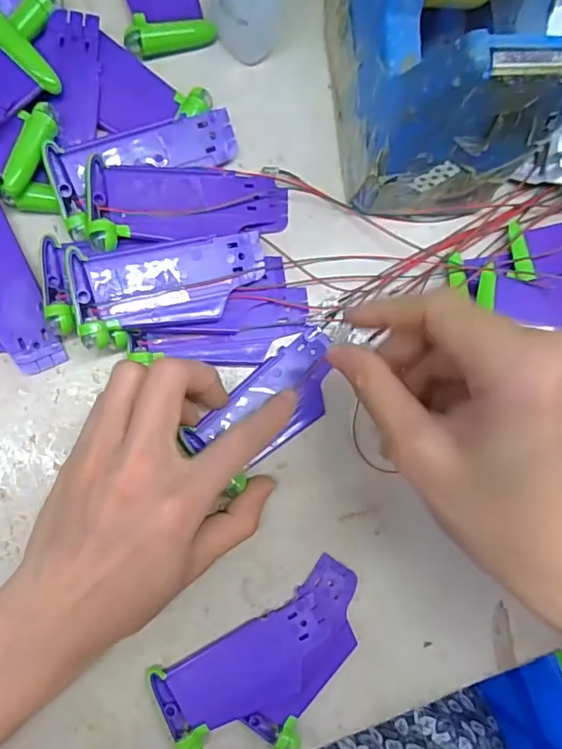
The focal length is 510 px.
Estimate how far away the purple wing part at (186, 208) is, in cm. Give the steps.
Edges: (87, 202), (287, 202)
True size ≈ 9.5 cm
Size in pixels = 287 − 87 = 200 px
Distance from the camera = focal length × true size / size in pixels = 510 × 9.5 / 200 = 24.2 cm
